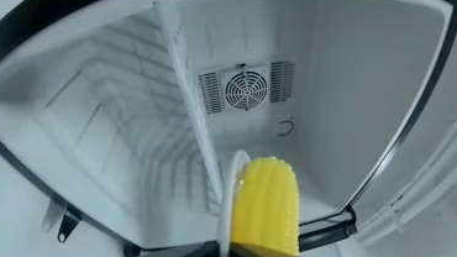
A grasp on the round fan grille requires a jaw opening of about 0.079 m.
